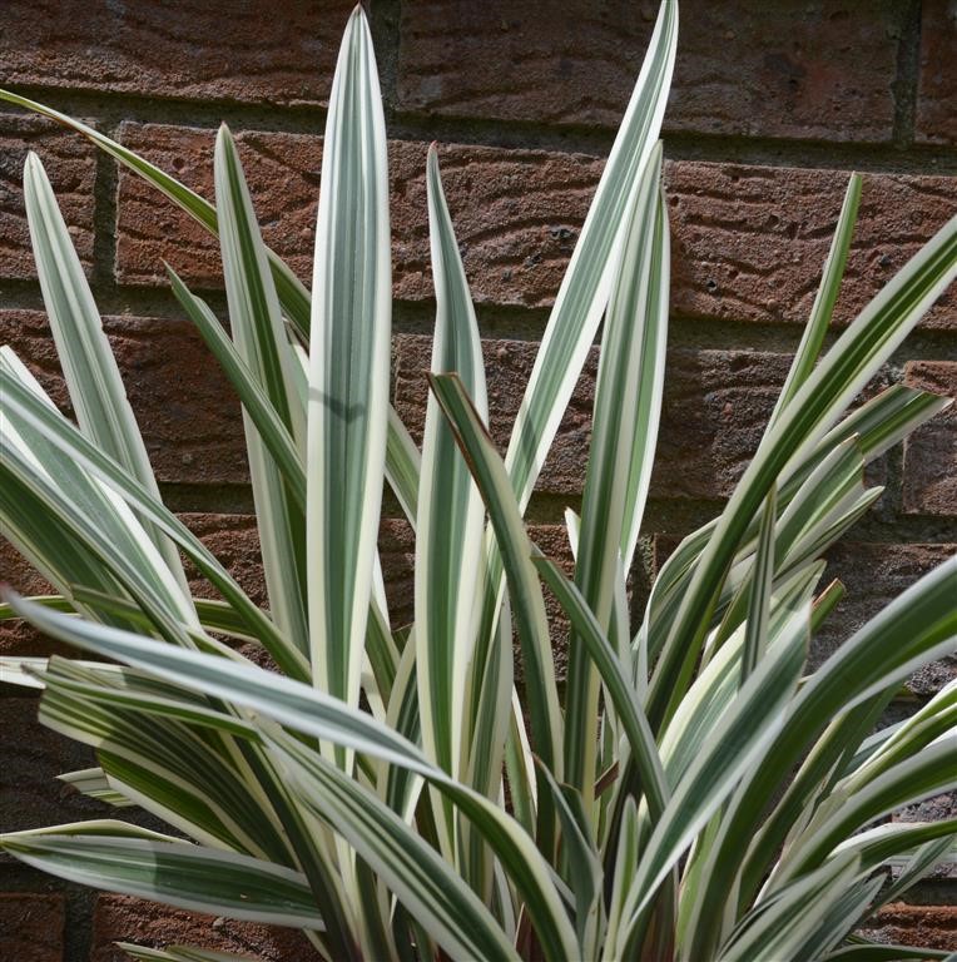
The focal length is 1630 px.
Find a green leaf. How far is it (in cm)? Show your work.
Position in the image: (350, 370)
Endpoints: (343, 758), (362, 13)
Apparent size = sqrt((362 - 343)^2 + (758 - 13)^2) = 745 px
Actual size: about 29.0 cm
Distance = focal length * actual size / apparent size = 1630 * 29.0 / 745 = 63.4 cm
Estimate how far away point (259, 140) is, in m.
0.814
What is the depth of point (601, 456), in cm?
63.3
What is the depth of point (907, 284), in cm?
62.4
